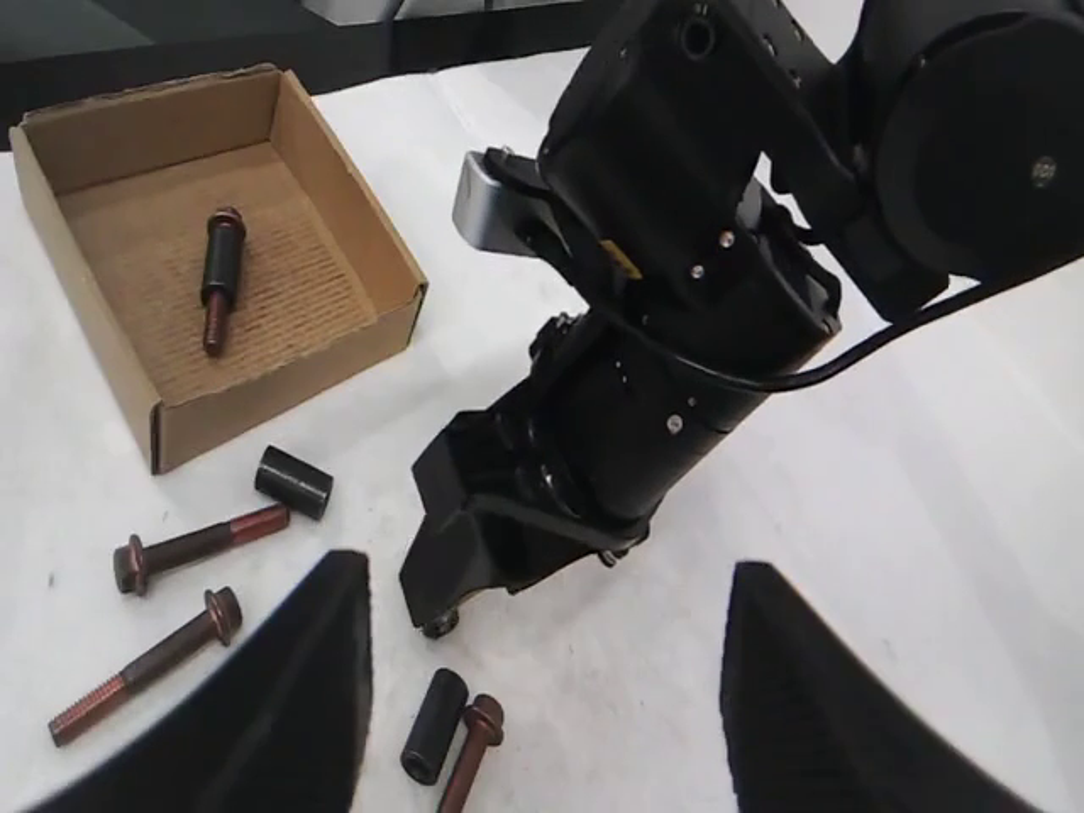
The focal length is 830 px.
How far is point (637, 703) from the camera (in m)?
0.347
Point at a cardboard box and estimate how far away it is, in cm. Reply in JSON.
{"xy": [290, 378], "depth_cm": 35.7}
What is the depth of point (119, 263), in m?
0.393
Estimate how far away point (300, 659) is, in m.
0.099
